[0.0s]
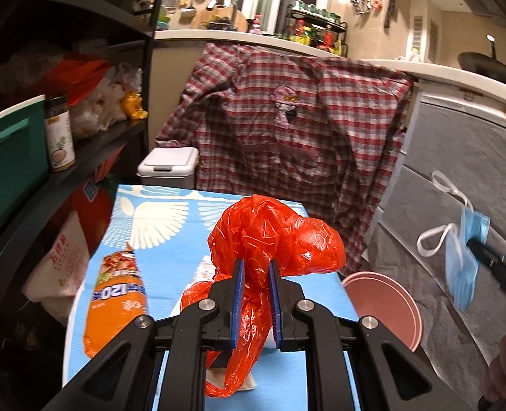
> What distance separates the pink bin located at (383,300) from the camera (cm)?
44.2
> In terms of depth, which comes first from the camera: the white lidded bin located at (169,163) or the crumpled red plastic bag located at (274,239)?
crumpled red plastic bag
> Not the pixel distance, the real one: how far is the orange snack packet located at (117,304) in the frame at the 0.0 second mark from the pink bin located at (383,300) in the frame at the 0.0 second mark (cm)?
59.6
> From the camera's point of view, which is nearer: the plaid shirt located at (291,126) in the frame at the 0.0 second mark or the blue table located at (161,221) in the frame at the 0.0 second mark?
blue table
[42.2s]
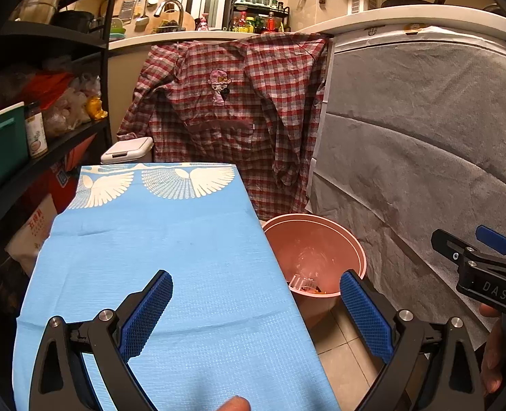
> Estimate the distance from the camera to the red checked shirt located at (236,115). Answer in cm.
75.4
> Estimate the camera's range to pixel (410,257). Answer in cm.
30.5
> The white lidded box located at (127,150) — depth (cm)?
67.9
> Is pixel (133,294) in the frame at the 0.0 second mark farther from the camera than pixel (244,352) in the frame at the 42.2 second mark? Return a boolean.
true
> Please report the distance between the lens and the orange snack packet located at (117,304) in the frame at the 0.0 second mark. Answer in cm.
22.9
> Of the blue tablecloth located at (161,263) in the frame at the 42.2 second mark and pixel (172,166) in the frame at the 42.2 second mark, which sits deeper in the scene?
pixel (172,166) in the frame at the 42.2 second mark
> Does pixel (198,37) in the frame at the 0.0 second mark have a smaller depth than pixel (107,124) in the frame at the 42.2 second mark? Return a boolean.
true
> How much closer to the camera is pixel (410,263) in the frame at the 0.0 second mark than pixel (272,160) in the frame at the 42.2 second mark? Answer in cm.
40.1
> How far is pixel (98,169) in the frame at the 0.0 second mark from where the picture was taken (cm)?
46.0
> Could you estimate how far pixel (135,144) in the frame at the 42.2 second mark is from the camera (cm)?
73.9
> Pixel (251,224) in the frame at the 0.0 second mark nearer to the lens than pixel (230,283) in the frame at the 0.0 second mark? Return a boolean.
false
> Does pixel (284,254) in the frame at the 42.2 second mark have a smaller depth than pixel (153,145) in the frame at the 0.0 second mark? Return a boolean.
true
